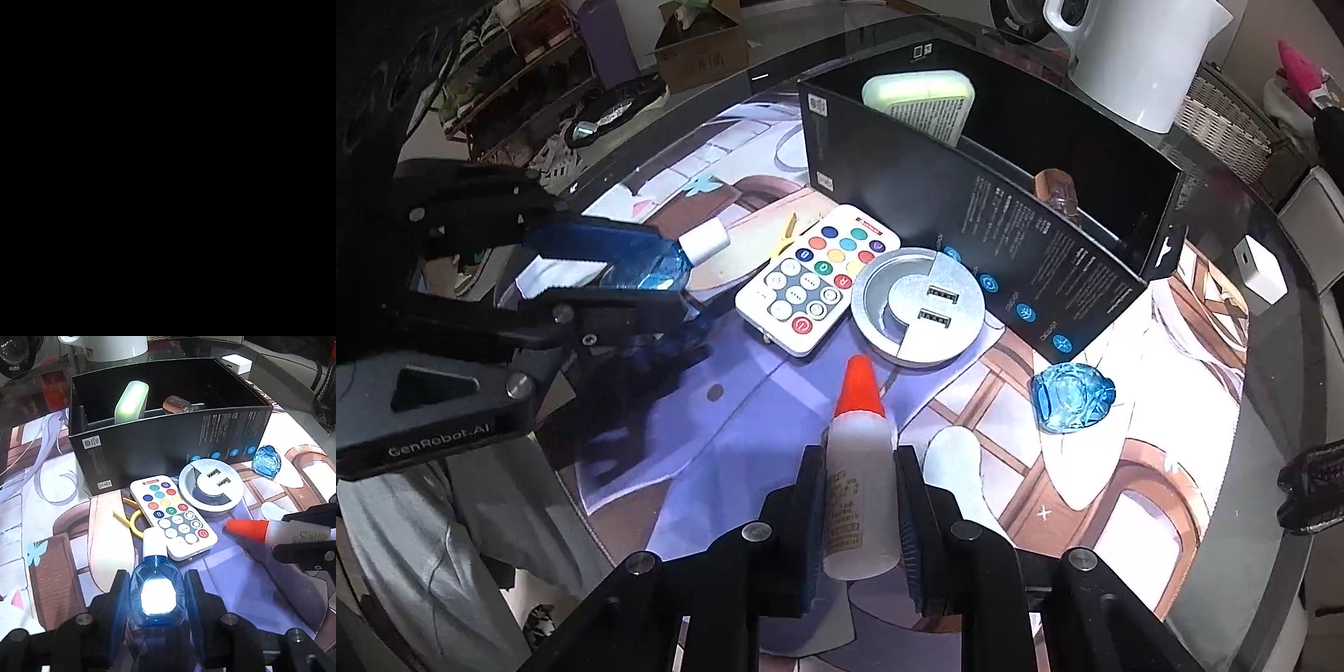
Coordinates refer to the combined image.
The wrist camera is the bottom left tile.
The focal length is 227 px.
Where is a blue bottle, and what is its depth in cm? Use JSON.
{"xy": [155, 593], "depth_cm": 11.0}
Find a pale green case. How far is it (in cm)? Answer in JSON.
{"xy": [131, 399], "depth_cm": 15.3}
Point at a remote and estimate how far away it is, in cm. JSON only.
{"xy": [172, 517], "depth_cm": 17.6}
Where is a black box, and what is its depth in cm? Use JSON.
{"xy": [170, 445], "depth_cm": 18.1}
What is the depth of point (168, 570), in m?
0.118
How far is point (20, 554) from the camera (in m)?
0.178
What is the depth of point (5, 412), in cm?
31.4
